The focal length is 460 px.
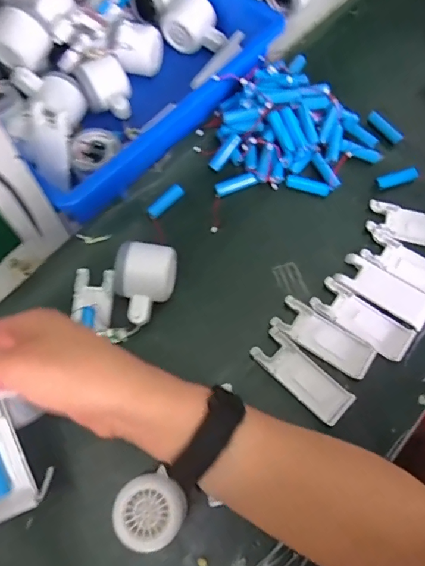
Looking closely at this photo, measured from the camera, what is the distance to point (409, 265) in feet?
1.663

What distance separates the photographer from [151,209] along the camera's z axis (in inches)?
20.62

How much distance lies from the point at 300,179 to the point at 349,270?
0.125 m

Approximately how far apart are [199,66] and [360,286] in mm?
380

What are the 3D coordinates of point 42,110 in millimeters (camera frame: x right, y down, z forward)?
(-181, -184, 486)

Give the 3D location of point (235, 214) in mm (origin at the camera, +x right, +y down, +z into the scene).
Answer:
(27, -81, 535)

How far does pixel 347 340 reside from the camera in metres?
0.477

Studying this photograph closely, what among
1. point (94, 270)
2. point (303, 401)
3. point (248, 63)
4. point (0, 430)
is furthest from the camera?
point (248, 63)

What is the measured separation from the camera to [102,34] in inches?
21.30

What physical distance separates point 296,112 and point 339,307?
0.785ft

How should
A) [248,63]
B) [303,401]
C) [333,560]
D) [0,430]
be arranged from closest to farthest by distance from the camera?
[333,560] → [0,430] → [303,401] → [248,63]

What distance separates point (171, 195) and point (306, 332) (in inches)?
8.61

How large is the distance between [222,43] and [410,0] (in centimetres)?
31.5

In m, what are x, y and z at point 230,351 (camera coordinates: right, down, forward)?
(0.019, 0.073, 0.481)

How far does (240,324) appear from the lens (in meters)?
0.493

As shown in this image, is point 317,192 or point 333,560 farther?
point 317,192

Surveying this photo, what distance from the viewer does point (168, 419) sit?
276 millimetres

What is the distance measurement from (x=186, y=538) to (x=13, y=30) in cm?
56.2

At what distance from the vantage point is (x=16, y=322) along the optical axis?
303mm

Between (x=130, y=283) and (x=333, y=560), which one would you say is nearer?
(x=333, y=560)

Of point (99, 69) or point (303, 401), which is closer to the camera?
point (303, 401)

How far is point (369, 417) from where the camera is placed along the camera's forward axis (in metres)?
0.445

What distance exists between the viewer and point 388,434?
0.438 m
